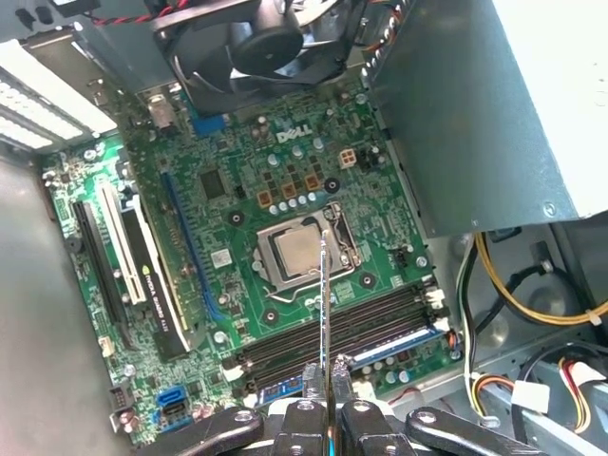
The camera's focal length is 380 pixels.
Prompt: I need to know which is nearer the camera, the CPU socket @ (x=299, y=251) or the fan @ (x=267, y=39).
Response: the fan

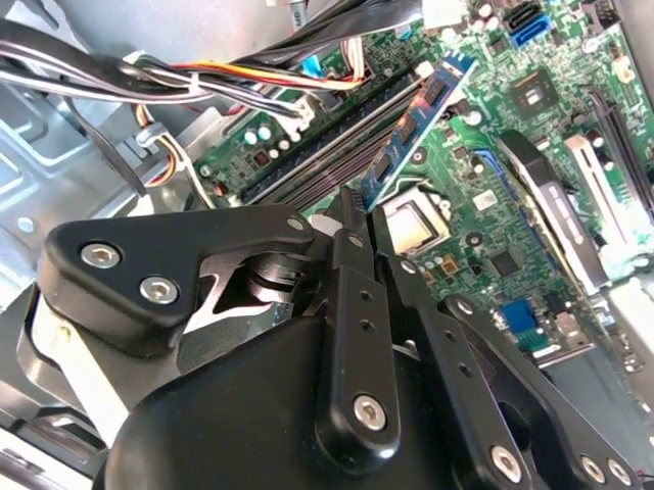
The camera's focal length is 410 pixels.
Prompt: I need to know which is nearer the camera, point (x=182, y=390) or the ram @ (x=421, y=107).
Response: point (x=182, y=390)

